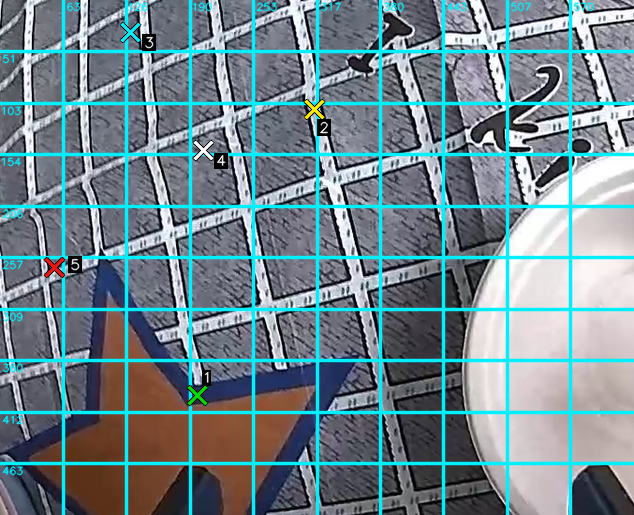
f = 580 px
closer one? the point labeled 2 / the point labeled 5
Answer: Pretty sure it's the point labeled 2.
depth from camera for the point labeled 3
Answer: Roughly 32.8 cm from the viewpoint.
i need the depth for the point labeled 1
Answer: 29.2 cm or so.
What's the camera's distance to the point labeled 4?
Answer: Depth: 30.2 cm.
